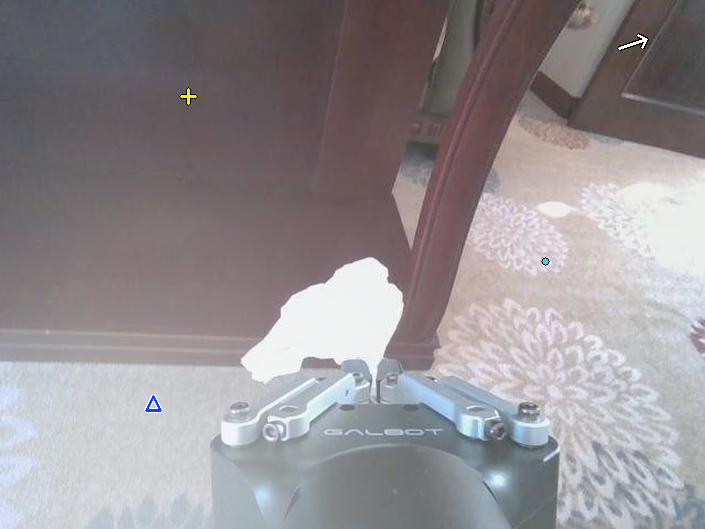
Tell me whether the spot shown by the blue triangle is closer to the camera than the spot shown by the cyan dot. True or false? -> true
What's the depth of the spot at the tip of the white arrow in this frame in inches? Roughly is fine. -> 63
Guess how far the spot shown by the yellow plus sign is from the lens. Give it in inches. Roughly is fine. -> 31
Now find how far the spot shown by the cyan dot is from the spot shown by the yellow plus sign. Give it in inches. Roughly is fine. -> 35
